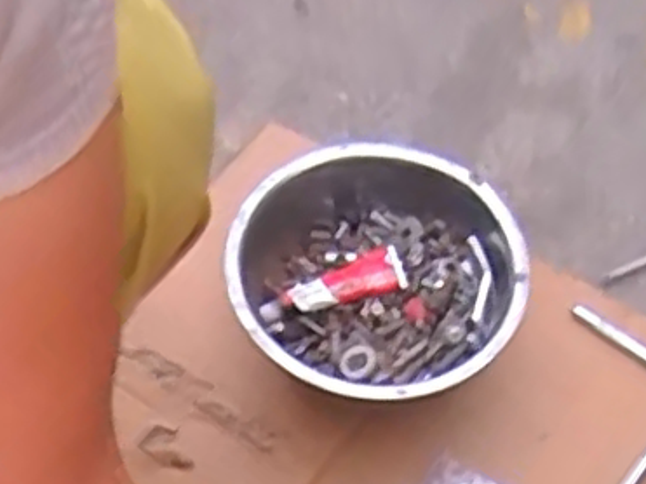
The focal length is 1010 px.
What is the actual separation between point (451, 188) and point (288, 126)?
0.594 ft

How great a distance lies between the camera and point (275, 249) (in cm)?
69.3

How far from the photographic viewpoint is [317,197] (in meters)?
0.709

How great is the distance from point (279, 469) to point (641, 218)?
0.318 m

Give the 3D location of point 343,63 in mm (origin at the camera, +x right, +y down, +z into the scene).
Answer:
(18, -146, 830)

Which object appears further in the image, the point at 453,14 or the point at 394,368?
the point at 453,14

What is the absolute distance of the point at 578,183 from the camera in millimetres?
761

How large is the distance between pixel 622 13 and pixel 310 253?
0.355m

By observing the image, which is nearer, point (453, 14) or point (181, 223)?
point (181, 223)

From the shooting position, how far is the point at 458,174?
0.664 metres

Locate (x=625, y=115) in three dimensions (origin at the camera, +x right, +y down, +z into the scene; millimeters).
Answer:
(239, -99, 787)

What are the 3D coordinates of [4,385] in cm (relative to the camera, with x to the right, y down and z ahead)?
(-8.5, 3.9, 27.5)

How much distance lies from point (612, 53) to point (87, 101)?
25.49 inches

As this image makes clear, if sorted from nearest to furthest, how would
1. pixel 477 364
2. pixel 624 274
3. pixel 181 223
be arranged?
1. pixel 181 223
2. pixel 477 364
3. pixel 624 274

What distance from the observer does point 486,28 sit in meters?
0.863

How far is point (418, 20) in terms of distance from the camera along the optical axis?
87.5 centimetres

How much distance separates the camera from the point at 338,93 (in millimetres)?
812

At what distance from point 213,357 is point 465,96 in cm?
31.3

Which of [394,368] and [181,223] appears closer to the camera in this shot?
[181,223]

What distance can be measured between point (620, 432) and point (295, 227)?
0.258 m

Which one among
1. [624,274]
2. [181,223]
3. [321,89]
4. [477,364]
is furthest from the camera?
[321,89]

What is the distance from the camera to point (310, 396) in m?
0.659

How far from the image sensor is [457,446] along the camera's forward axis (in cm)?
62.4
